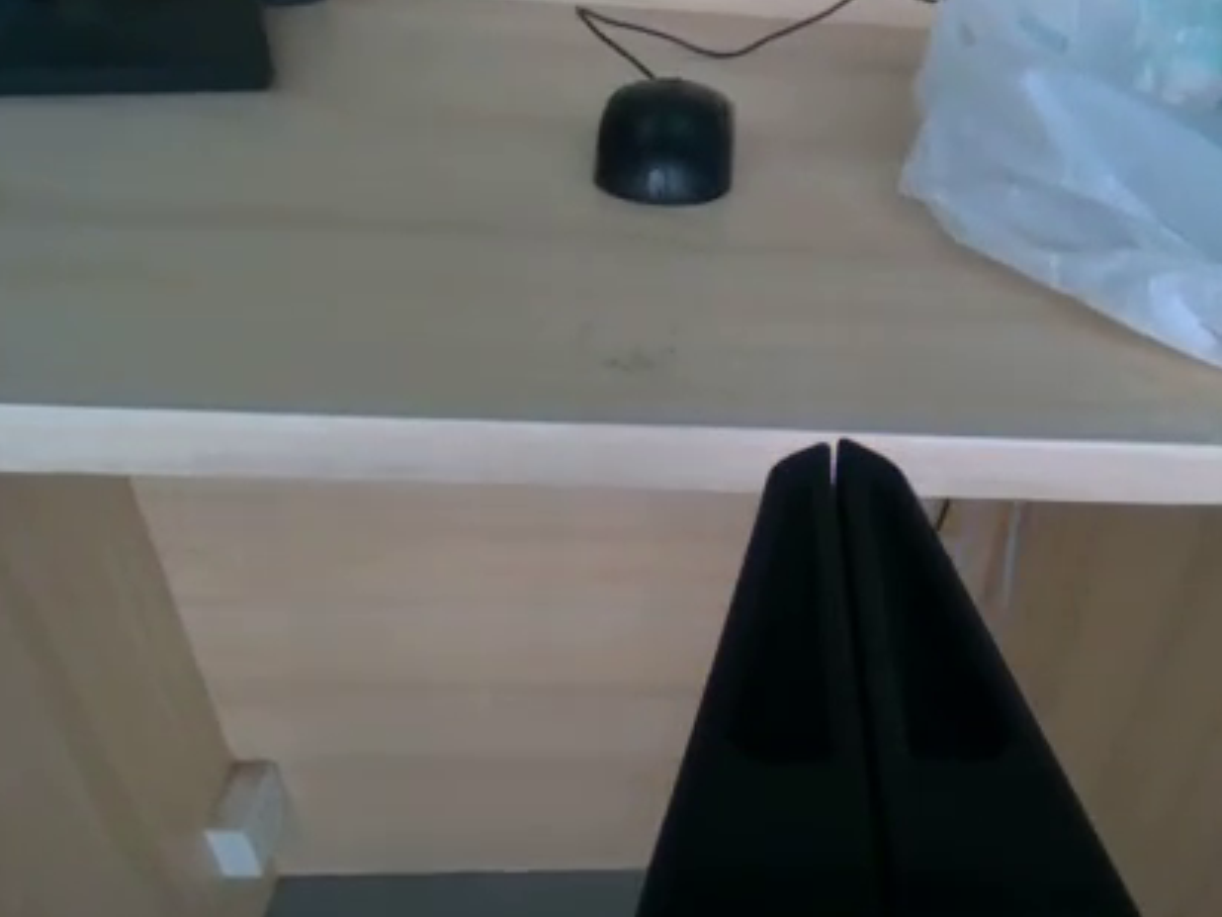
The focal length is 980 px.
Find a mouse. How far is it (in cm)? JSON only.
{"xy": [662, 152], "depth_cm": 34.6}
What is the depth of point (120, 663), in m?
0.746
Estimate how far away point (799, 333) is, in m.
0.286
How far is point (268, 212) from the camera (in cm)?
31.5
